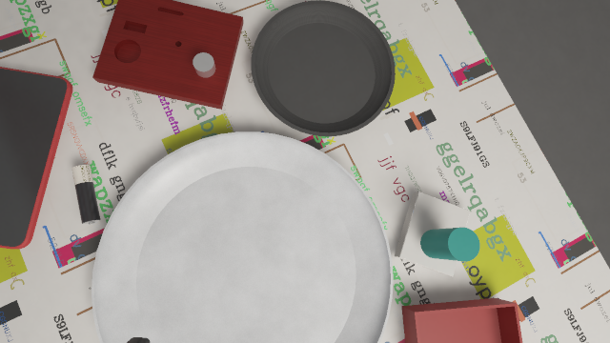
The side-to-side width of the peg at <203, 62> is 2 cm.
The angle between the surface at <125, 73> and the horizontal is 0 degrees.
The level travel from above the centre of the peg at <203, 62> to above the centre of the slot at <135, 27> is 8 cm.
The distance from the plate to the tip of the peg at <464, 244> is 5 cm.
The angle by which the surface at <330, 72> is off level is 0 degrees.
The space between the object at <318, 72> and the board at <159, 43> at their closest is 2 cm.
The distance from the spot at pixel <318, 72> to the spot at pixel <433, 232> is 19 cm.
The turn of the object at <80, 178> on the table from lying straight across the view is 74 degrees.
